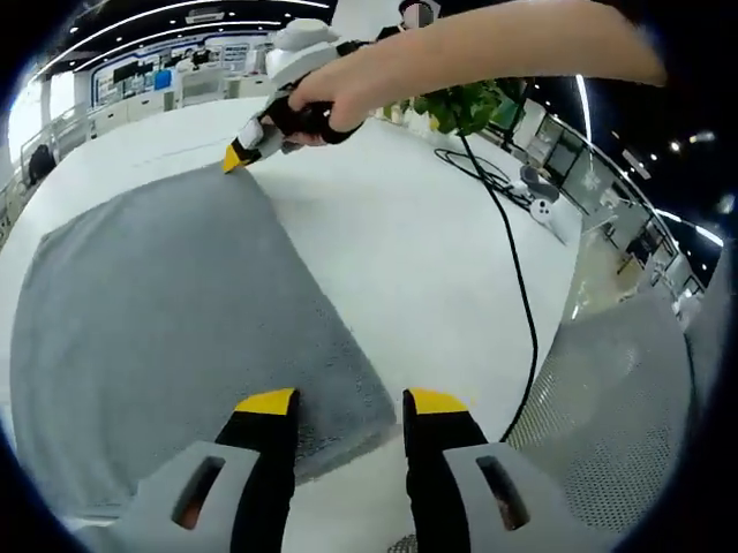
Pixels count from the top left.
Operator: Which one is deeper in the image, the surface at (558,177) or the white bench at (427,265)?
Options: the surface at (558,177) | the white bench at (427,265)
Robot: the surface at (558,177)
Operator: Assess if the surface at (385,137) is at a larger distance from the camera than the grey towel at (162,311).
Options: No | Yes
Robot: Yes
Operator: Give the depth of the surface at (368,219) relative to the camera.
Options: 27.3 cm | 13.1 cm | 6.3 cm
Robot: 27.3 cm
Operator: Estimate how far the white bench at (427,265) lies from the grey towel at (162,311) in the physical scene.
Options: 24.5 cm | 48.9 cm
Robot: 24.5 cm
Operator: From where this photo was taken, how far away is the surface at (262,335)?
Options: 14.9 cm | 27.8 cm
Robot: 14.9 cm
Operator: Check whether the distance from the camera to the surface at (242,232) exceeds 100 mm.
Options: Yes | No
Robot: Yes
